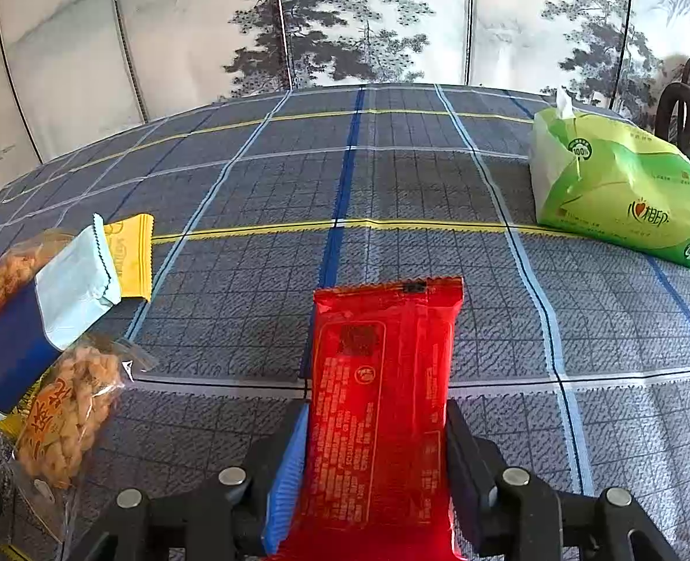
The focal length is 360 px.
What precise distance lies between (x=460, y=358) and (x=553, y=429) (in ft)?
0.155

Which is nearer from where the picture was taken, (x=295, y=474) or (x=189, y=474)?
(x=295, y=474)

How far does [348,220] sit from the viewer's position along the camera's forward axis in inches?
8.35

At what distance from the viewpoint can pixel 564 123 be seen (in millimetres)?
177

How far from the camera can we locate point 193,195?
0.261 meters

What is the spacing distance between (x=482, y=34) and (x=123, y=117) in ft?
3.568

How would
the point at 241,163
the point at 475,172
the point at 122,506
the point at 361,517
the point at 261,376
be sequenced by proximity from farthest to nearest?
the point at 241,163 > the point at 475,172 > the point at 261,376 > the point at 361,517 > the point at 122,506

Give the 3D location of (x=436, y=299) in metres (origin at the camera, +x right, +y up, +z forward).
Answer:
(0.033, -0.007, 0.125)

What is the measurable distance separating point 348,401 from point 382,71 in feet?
3.130

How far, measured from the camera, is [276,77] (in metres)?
0.835

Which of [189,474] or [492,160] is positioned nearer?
[189,474]

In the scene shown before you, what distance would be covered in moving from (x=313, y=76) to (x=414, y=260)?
85.7 centimetres

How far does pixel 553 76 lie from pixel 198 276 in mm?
1095

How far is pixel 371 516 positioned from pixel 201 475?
0.217ft

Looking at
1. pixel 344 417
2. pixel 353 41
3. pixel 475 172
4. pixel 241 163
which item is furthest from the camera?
pixel 353 41

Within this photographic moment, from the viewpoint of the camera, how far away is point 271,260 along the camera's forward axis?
19.2cm

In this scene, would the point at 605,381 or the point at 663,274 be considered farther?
the point at 663,274

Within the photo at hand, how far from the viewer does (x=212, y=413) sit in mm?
129

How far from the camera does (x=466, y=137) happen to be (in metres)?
0.298

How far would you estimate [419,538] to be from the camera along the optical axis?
8.0cm

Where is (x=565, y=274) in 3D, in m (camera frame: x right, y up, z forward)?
(0.117, 0.005, 0.165)

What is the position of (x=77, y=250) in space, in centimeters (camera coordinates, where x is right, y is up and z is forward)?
(-14.3, 2.0, 15.1)

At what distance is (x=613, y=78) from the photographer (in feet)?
2.386
